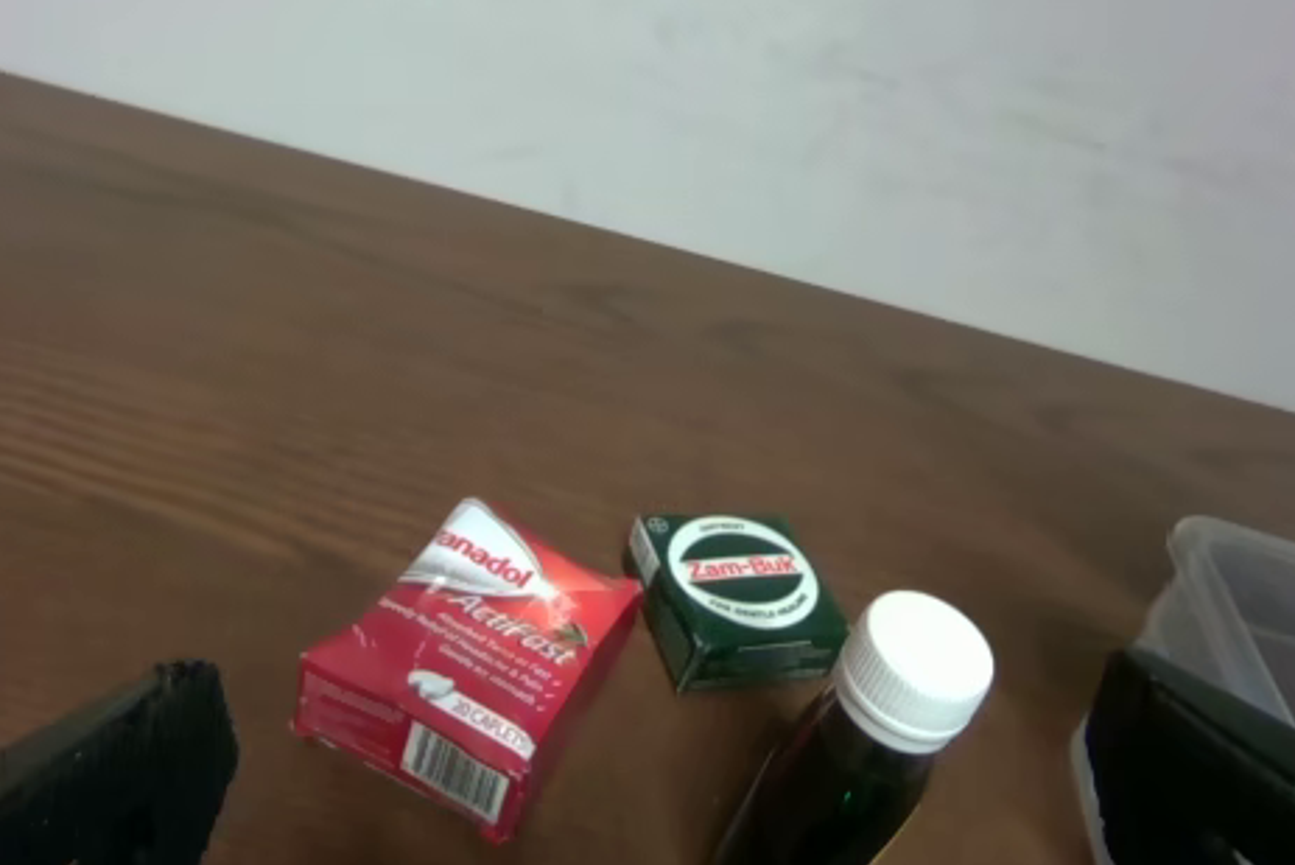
Edge to edge, the white cap spans one inch.
Of the red Panadol box and the white cap, the lower depth value goes to the white cap.
The range from the camera to the dark bottle is eight inches.
